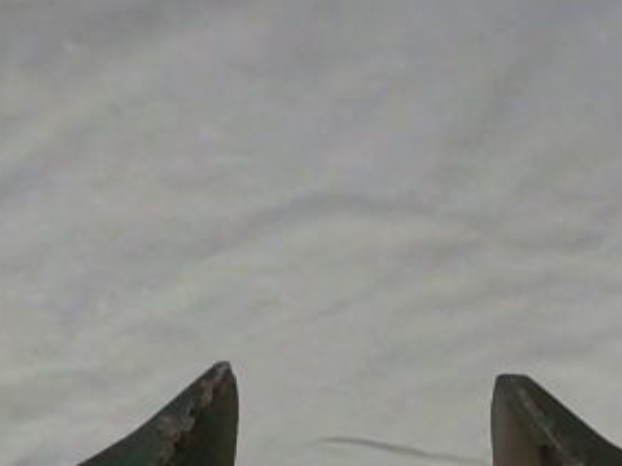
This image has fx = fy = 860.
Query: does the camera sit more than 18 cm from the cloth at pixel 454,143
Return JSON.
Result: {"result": true}
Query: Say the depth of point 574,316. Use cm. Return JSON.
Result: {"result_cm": 31.0}
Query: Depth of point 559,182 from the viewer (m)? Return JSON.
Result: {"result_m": 0.273}
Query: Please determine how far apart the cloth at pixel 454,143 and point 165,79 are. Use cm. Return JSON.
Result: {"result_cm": 8.6}
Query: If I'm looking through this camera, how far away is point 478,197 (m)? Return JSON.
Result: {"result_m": 0.272}
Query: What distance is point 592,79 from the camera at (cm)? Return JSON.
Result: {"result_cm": 25.3}
